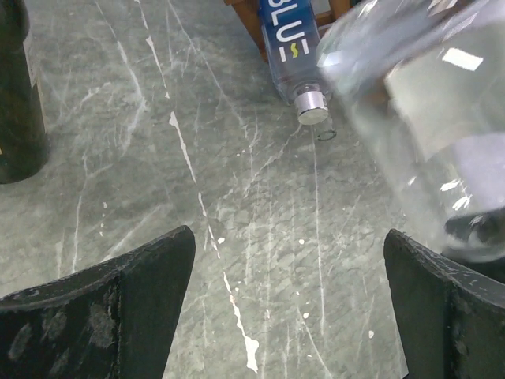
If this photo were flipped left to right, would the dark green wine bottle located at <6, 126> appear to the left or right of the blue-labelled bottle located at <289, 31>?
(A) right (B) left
A
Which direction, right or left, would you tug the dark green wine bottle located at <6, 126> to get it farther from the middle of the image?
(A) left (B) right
A
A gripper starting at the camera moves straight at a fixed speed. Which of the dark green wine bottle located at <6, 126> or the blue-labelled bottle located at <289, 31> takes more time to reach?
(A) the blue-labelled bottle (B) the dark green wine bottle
A
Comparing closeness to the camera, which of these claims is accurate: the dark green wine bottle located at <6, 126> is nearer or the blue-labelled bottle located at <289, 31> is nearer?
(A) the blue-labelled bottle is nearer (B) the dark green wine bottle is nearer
B
